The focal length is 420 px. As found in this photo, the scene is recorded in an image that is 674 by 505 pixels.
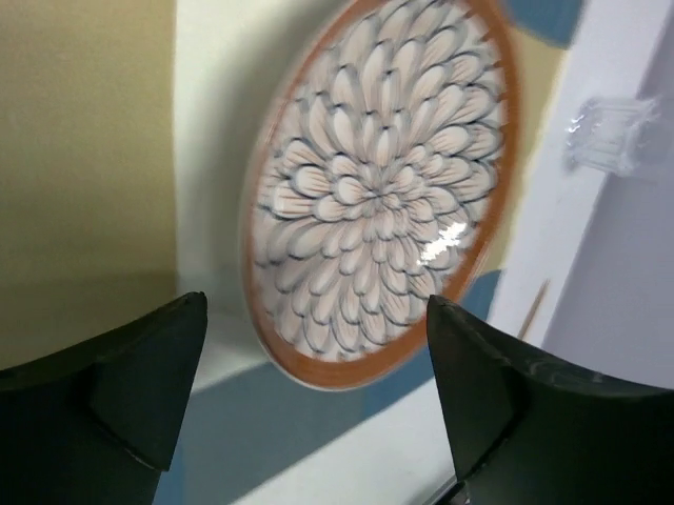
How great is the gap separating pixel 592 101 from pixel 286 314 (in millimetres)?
405

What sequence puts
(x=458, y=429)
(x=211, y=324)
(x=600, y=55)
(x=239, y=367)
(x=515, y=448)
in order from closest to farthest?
(x=515, y=448) < (x=458, y=429) < (x=211, y=324) < (x=239, y=367) < (x=600, y=55)

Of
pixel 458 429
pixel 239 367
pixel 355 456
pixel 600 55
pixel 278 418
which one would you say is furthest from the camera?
pixel 600 55

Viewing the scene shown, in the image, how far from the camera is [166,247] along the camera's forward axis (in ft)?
0.516

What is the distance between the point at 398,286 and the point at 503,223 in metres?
0.162

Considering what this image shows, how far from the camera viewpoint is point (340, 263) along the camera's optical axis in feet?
0.757

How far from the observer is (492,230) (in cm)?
28.9

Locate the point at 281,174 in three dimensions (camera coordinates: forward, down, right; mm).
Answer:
(181, -36, -21)

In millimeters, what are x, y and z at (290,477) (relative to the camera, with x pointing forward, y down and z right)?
(283, 152, -27)

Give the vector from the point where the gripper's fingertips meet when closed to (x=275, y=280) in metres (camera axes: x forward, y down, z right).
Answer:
(0.048, -0.005, -0.020)

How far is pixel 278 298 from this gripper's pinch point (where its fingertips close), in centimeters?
5.2

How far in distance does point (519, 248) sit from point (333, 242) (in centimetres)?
28.2

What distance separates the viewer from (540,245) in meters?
0.474

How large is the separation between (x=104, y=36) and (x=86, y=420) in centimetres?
10.6

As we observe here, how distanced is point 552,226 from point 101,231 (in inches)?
18.77

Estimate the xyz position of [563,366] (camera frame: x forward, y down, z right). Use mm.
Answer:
(83, 22, 47)

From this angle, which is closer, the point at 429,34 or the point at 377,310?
the point at 429,34

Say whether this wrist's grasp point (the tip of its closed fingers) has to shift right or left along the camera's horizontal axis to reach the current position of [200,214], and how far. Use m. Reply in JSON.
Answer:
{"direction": "left", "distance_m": 0.045}

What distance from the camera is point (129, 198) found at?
0.463 feet

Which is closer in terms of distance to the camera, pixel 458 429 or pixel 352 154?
pixel 458 429

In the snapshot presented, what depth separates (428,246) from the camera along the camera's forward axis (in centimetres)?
27.9

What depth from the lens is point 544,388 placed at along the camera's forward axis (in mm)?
67

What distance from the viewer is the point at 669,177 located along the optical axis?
0.566m

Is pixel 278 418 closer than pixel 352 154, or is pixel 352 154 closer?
pixel 352 154

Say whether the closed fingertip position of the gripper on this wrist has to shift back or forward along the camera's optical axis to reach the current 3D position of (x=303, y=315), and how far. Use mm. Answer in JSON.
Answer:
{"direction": "forward", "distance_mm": 61}

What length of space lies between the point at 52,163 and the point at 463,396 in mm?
135

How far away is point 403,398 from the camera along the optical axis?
36.6cm
